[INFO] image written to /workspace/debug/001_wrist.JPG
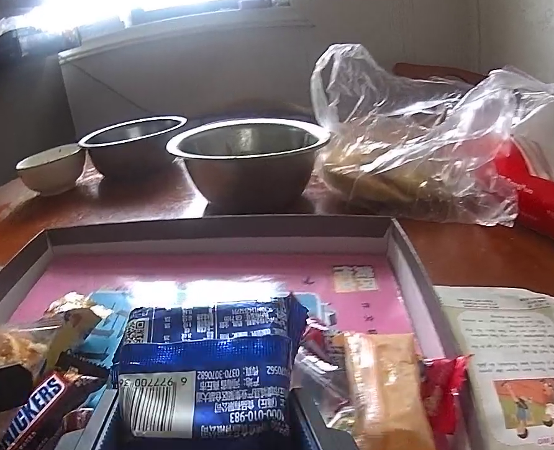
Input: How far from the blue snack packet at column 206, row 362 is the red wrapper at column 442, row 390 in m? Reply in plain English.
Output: Roughly 0.110 m in a straight line.
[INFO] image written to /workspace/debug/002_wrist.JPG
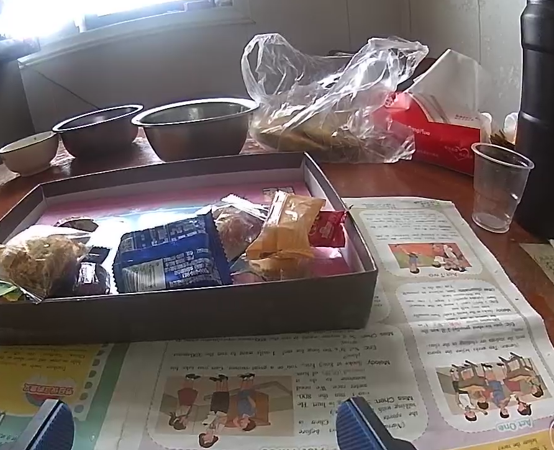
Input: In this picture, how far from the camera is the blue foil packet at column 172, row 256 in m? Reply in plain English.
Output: Somewhere near 0.215 m.
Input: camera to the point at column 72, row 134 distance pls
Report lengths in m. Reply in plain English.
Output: It's roughly 0.557 m from the lens.
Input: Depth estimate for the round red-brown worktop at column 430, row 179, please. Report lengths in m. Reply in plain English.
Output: The camera is 0.455 m from the round red-brown worktop at column 430, row 179.
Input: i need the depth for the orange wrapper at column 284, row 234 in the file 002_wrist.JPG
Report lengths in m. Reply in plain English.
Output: Roughly 0.215 m from the viewpoint.
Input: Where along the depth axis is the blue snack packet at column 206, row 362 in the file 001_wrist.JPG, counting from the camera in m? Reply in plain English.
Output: That's 0.104 m.
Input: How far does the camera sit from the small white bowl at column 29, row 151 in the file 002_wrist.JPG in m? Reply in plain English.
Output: Roughly 0.526 m from the viewpoint.
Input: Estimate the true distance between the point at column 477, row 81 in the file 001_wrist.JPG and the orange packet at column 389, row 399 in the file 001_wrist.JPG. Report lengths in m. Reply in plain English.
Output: 1.243 m
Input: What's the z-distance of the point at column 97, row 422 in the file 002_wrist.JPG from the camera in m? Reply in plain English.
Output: I'd estimate 0.156 m.
